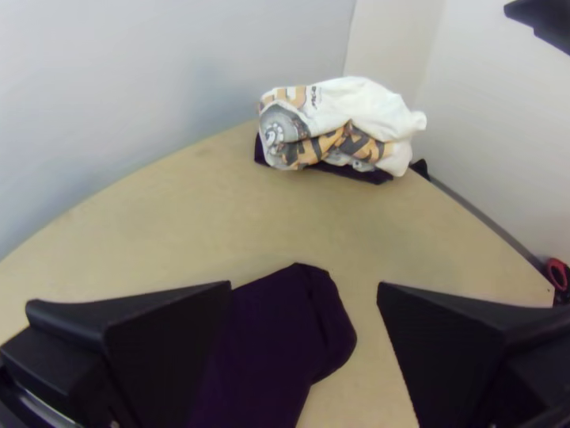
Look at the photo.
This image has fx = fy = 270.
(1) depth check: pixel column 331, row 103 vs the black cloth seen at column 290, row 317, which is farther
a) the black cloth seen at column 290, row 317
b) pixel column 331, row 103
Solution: b
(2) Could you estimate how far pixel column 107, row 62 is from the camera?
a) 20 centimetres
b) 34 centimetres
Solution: b
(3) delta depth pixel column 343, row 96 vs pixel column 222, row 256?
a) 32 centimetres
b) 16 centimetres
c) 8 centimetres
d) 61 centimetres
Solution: c
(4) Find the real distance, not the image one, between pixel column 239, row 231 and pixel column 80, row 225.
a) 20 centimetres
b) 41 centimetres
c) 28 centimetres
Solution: c
